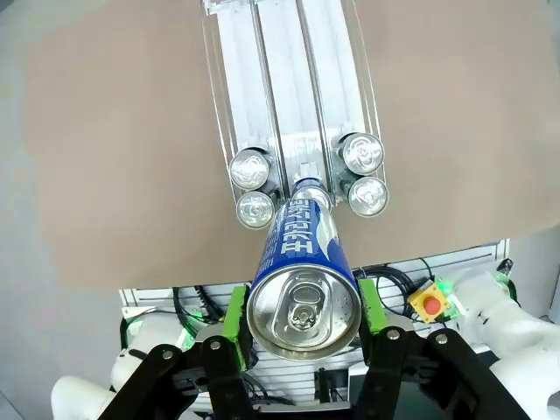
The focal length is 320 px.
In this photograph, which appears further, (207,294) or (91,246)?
(207,294)

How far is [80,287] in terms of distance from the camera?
62.2 centimetres

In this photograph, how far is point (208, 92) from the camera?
1.654ft

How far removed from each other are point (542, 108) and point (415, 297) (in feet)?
1.672

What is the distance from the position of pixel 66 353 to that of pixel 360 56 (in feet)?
8.498

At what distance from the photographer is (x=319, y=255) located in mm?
137

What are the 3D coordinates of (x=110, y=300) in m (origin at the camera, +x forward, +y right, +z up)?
(1.656, -1.003, -0.515)

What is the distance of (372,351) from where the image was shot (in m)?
0.106

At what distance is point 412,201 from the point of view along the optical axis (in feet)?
1.718

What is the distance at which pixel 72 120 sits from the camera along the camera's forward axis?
53.2 centimetres

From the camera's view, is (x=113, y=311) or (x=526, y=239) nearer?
(x=526, y=239)

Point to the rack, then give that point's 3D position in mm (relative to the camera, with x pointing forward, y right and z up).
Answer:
[288, 87], at (488, 14, 205)

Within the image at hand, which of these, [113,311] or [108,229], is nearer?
[108,229]

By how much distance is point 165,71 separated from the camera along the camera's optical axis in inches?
19.65

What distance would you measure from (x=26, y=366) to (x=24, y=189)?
1769 millimetres

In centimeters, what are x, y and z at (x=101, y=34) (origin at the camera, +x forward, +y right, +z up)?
(48.5, -35.0, 35.4)

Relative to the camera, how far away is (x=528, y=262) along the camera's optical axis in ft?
4.696

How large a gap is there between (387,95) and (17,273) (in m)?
2.503
